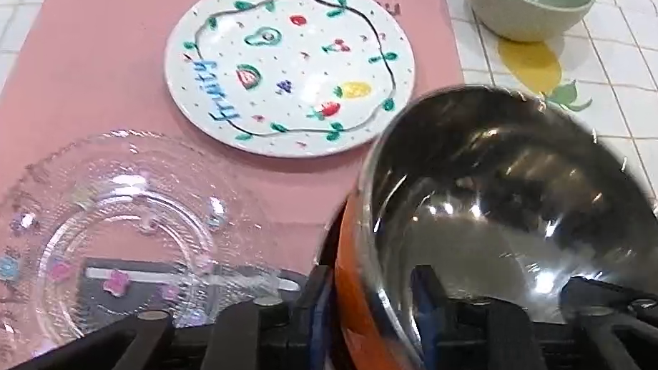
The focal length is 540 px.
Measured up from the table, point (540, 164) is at 3.7 in.
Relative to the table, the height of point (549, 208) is 3.3 in.
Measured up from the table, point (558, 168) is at 3.7 in.
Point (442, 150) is 3.8 in above the table.
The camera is 9.4 in above the table.
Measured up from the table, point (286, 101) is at 0.0 in.
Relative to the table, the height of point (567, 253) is 3.2 in.
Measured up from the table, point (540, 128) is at 4.0 in.
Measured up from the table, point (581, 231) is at 3.4 in.
